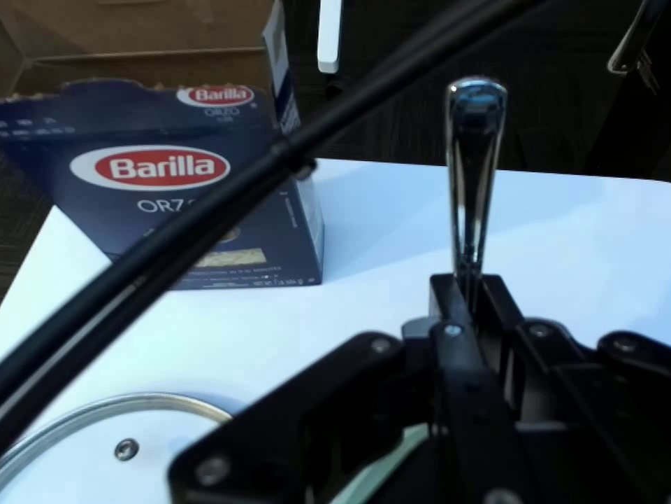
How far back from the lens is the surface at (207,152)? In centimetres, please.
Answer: Roughly 19.9 centimetres.
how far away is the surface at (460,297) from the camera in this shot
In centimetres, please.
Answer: Roughly 14.9 centimetres.
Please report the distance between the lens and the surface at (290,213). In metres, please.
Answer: Roughly 0.236 metres.
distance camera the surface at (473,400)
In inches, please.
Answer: Roughly 3.7 inches.
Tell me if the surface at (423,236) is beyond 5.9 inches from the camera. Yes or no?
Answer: Yes.
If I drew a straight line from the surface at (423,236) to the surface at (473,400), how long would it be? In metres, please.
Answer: Roughly 0.215 metres.
